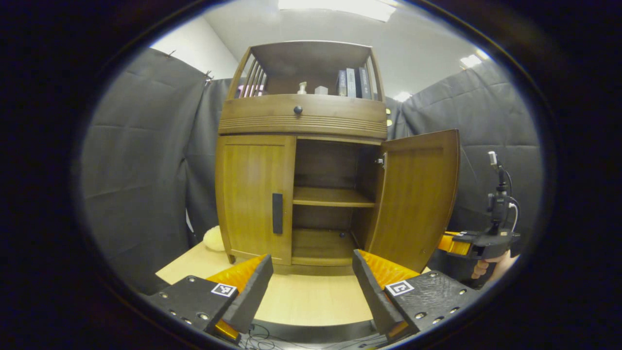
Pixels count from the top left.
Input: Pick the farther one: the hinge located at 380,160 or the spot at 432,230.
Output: My answer is the hinge located at 380,160.
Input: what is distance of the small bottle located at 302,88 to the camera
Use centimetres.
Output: Close to 70 centimetres.
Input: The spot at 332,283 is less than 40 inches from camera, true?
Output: Yes
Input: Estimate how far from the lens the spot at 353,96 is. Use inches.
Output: 23 inches, roughly.
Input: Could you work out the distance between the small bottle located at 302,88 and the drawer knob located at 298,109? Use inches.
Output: Best guess: 15 inches.
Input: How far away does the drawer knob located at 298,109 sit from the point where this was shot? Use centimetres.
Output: I'd say 45 centimetres.
